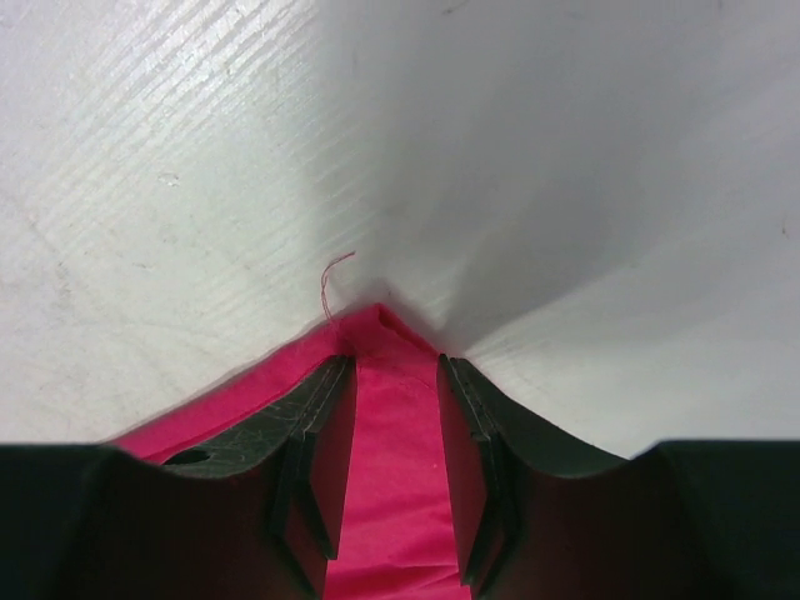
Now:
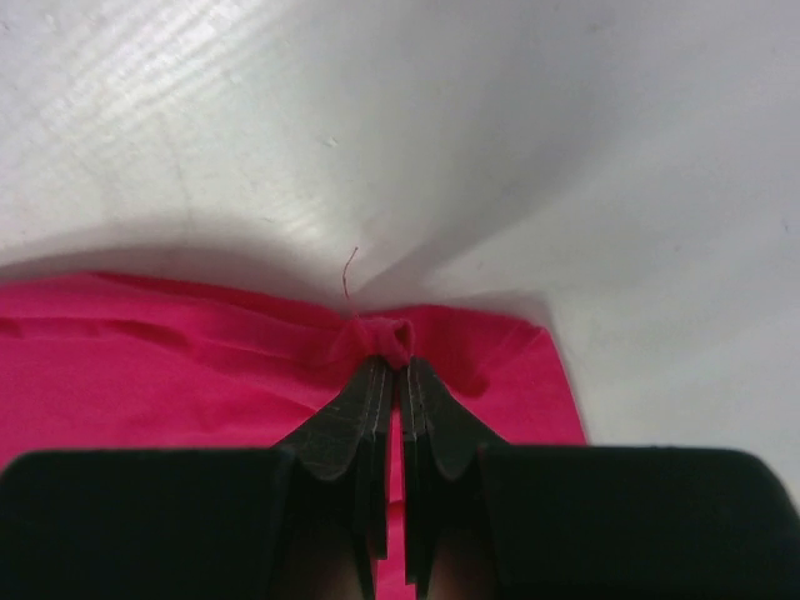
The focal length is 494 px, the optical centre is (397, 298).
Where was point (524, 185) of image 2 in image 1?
[413, 204]
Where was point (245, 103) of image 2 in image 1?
[62, 145]
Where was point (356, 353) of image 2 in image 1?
moved
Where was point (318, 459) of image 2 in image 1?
on the gripper
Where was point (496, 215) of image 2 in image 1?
[389, 240]
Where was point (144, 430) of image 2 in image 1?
hidden
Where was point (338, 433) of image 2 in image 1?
on the gripper
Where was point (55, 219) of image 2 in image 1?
out of view
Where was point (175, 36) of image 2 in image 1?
out of view
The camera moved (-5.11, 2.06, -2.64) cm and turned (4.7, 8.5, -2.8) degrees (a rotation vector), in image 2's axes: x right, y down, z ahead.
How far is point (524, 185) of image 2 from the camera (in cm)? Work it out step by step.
Same point in image 1: (413, 204)
Lens distortion: small
Without the rotation = (413, 204) rotated by (-4.7, -8.5, 2.8) degrees = (343, 244)
Shift in x = 343 − 524 = -181 px
Pixels from centre = 343 − 397 = -54 px
Depth = (focal length × move right − pixels from centre × move ahead) / shift = (494 × (-5.11) − (-54) × (-2.64)) / (-181) = (-2524.34 − 142.56) / (-181) = -2666.9 / (-181) = 14.7 cm
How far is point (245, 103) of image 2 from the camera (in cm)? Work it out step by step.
Same point in image 1: (62, 145)
Lens distortion: small
Without the rotation = (62, 145) rotated by (-4.7, -8.5, 2.8) degrees = (-39, 153)
Shift in x = -39 − 245 = -284 px
Pixels from centre = -39 − 397 = -436 px
Depth = (focal length × move right − pixels from centre × move ahead) / shift = (494 × (-5.11) − (-436) × (-2.64)) / (-284) = (-2524.34 − 1151.04) / (-284) = -3675.38 / (-284) = 12.9 cm
